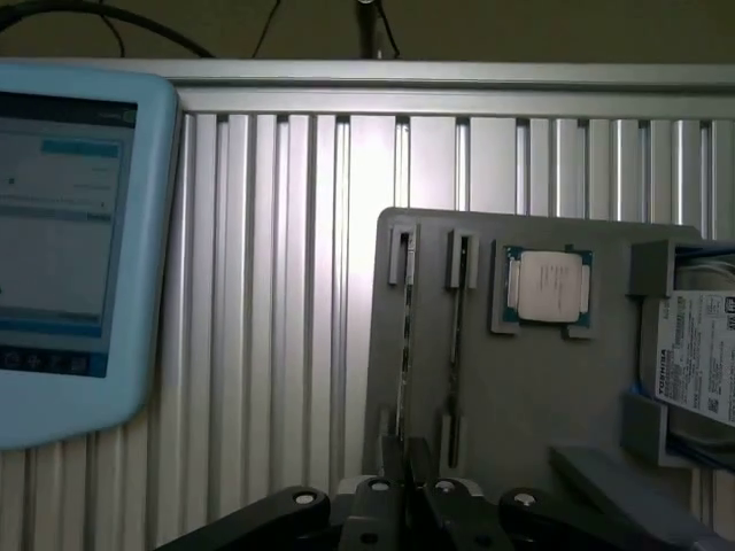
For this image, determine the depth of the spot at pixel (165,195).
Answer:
27.2 centimetres
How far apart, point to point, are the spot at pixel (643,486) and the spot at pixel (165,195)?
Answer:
30.2 centimetres
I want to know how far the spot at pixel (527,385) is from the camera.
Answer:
28.4 centimetres
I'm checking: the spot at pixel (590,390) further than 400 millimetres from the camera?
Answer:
no
